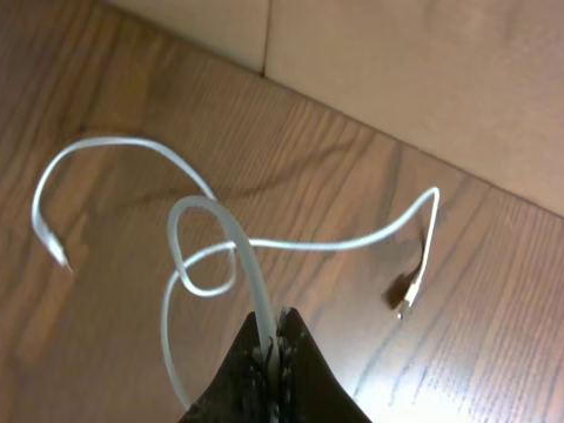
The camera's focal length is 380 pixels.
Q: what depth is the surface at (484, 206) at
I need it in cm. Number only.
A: 32
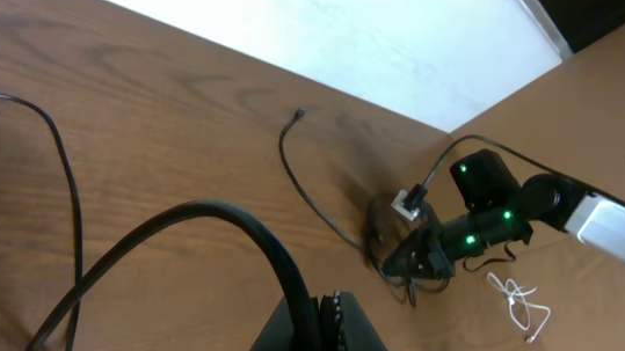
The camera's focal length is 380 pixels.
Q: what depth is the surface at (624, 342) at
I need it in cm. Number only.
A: 82
